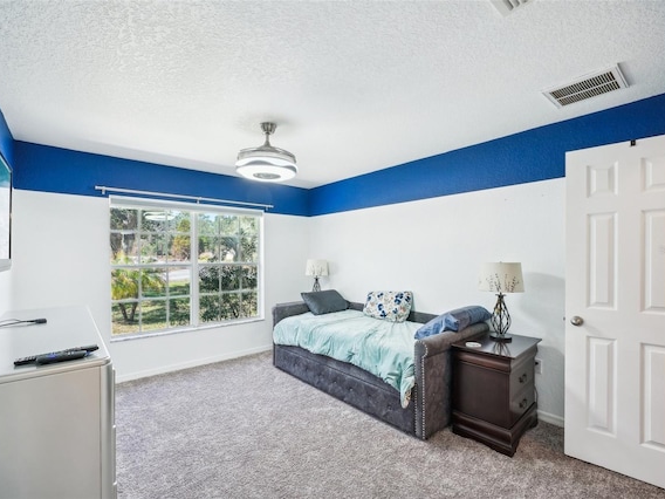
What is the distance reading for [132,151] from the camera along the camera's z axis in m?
3.44

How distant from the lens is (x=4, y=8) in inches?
56.2

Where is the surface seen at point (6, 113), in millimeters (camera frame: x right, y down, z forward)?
(-2510, -1048, 2466)

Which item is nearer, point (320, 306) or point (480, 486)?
point (480, 486)

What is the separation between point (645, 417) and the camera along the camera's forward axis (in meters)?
2.02

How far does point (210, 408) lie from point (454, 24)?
10.8 ft

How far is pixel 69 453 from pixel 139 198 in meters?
3.30

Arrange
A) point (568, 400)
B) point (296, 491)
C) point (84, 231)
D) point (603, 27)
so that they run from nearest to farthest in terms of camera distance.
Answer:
point (603, 27)
point (296, 491)
point (568, 400)
point (84, 231)

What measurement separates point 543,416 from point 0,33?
4.36 metres

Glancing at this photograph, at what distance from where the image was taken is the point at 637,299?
6.72 ft

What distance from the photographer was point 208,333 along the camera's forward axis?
4142 millimetres

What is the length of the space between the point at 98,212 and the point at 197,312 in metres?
1.58

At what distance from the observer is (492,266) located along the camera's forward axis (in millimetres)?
2733

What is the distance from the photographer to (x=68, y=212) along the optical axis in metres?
3.30

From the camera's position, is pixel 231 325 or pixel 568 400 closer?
pixel 568 400

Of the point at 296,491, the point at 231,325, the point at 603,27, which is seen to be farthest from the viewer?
the point at 231,325

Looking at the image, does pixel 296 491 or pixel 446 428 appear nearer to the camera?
pixel 296 491

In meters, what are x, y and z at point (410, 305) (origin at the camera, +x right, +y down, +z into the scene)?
(0.89, 0.64, 3.77)

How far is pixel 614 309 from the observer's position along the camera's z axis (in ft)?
6.96

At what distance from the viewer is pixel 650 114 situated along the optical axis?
2.37m

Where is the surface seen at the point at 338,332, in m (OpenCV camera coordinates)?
(0.06, 0.82, 3.27)

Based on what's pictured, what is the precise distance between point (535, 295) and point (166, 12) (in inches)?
126

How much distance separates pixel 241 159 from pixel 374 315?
2.37 metres
